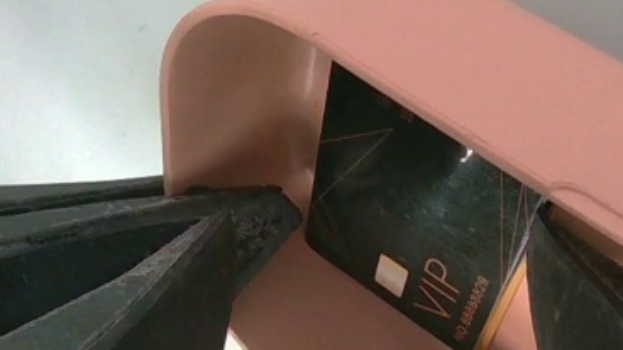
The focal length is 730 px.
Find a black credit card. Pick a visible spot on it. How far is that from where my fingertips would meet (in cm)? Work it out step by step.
Where the fingertips would meet: pixel (379, 231), depth ≈ 14.9 cm
Black credit card: pixel (419, 224), depth ≈ 16.4 cm
Forward = object depth − fingertip depth = 16.4 − 14.9 = 1.5 cm
Right of the fingertips ≈ 0.9 cm
Down from the fingertips ≈ 0.0 cm
Distance = √(forward² + right² + down²) = √(1.5² + 0.9² + 0.0²) = 1.7 cm
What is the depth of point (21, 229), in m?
0.149
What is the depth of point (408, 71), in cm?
11.2
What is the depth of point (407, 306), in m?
0.180
